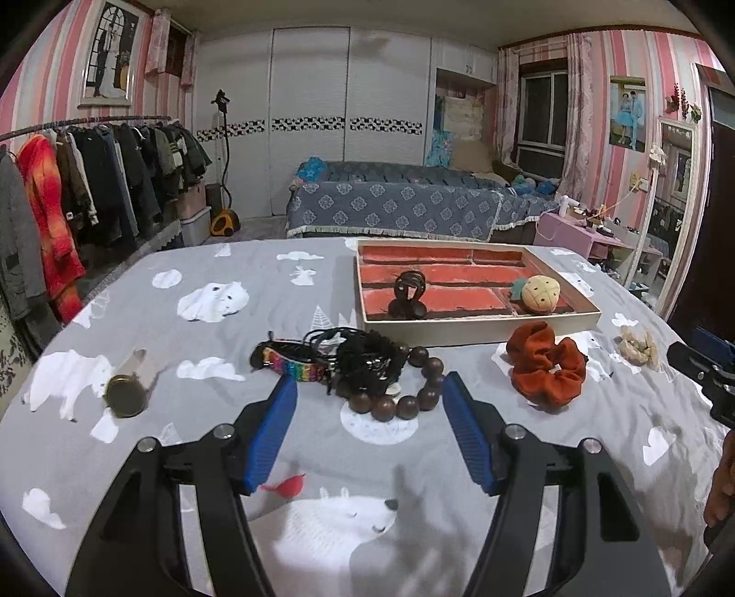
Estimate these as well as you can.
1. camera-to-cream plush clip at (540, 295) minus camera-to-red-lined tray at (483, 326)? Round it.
Roughly 2 inches
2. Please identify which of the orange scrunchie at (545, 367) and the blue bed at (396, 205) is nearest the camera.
The orange scrunchie
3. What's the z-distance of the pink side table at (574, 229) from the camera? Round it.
Roughly 55 inches
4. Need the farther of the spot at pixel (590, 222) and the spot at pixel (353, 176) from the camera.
The spot at pixel (353, 176)
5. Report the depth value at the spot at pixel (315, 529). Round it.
Roughly 5 inches
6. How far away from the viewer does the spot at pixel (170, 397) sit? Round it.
Roughly 8 inches
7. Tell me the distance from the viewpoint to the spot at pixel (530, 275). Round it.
Roughly 18 inches
